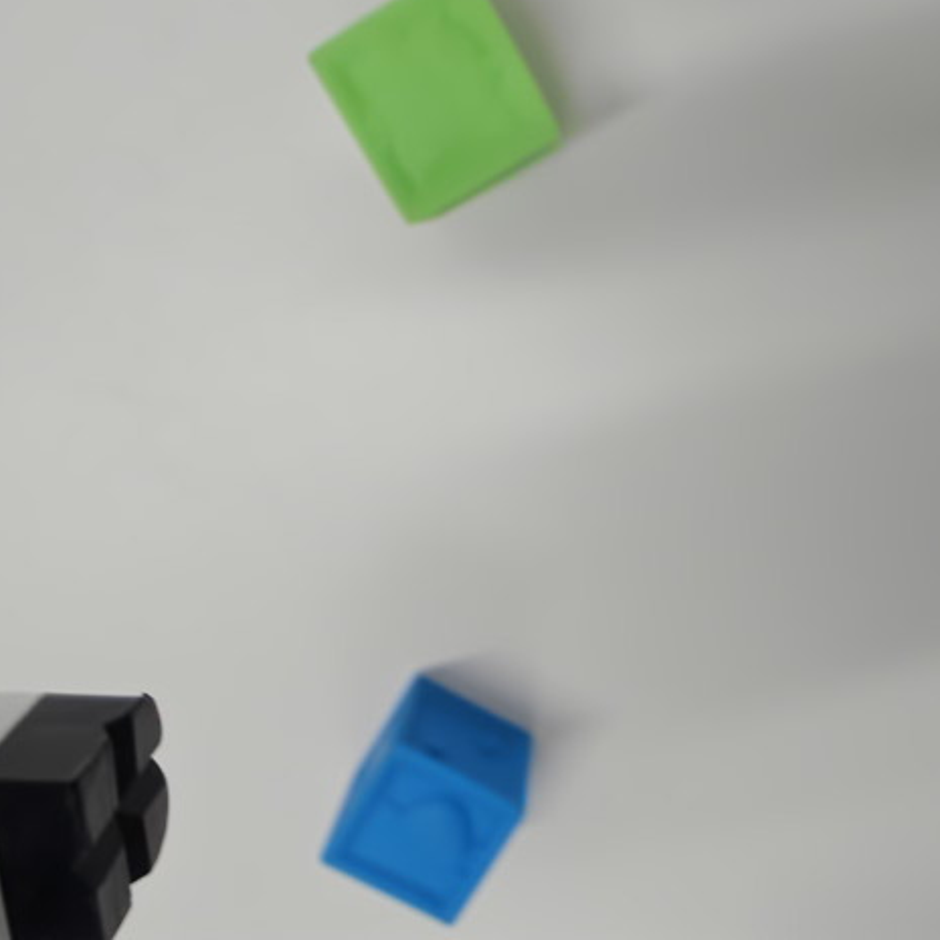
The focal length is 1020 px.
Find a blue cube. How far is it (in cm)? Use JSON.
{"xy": [433, 809], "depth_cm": 35.2}
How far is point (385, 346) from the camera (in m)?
0.367
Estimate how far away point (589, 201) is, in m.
0.354
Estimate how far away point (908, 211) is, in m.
0.354
